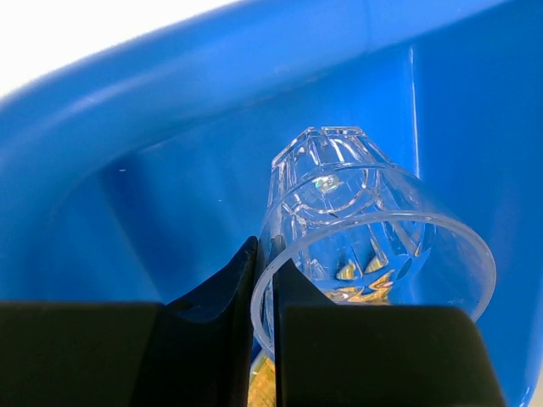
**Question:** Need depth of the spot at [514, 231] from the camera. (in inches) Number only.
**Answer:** 13.4

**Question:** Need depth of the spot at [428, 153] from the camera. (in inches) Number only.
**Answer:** 14.7

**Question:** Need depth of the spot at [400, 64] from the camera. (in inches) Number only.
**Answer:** 12.7

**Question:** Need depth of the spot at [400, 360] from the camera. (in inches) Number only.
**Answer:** 1.2

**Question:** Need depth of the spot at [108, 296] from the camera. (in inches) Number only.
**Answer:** 8.9

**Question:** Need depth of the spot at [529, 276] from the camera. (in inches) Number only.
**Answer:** 13.9

